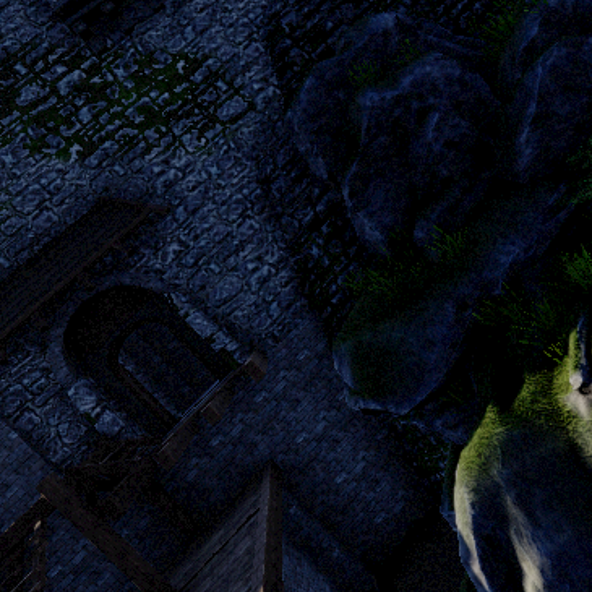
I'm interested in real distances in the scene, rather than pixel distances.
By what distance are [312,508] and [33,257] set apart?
9.46 meters

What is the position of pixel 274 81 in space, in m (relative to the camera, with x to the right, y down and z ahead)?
(-0.52, -6.00, 14.22)

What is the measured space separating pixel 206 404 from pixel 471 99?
8.45 metres

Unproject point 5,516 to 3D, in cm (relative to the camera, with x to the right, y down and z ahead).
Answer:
(-659, 504, 1390)

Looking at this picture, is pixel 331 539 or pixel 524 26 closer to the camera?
pixel 524 26

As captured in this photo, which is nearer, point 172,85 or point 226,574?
point 226,574

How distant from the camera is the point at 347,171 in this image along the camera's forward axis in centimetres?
1117

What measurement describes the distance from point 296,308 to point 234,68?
680 cm

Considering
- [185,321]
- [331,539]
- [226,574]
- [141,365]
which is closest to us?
[226,574]

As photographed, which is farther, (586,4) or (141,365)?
(141,365)

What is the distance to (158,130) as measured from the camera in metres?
14.1

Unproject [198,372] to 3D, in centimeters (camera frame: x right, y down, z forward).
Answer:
(-334, 266, 1999)

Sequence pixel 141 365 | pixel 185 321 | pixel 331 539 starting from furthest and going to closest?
pixel 141 365 > pixel 185 321 > pixel 331 539

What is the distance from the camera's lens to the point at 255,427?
1403 cm

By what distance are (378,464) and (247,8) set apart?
1300 cm

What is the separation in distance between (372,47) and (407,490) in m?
11.4

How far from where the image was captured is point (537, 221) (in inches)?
349

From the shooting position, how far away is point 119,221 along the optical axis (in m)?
13.5

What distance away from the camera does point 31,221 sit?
1407 centimetres

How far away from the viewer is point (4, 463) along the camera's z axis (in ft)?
45.6

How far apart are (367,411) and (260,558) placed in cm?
317

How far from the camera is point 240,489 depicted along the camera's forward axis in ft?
46.0

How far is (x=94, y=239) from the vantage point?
13560 millimetres
